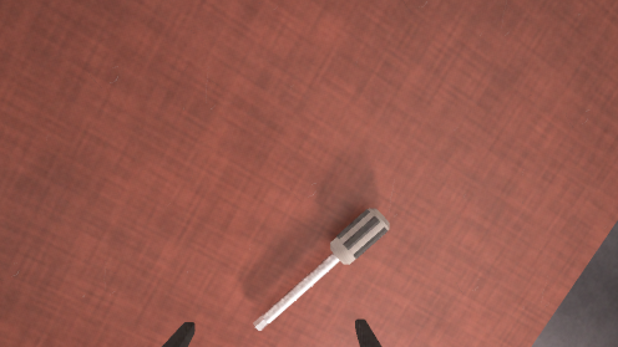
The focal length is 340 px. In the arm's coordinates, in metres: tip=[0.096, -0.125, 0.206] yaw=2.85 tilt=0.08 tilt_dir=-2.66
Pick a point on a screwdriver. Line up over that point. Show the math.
Screwdriver: at (342, 251)
Where the gripper would land: (278, 239)
Error right in the picture ~ 0.046 m
Error up in the picture ~ -0.005 m
Picture right, in the arm's axes = (cos(yaw), sin(yaw)) = (cos(2.85), sin(2.85)) = (-0.958, 0.287)
Picture up, in the arm's axes = (-sin(yaw), cos(yaw)) = (-0.287, -0.958)
Move = error right * picture right + error up * picture up = 0.046 * (-0.958, 0.287) + (-0.005) * (-0.287, -0.958) = (-0.043, 0.018) m
New position = tip + move = (0.096, -0.125) + (-0.043, 0.018) = (0.053, -0.107) m
Distance to move = sqrt((-0.043)**2 + 0.018**2) = 0.047 m
Lined up before the move (within 0.02 m)? 0.047 >= 0.02, so no
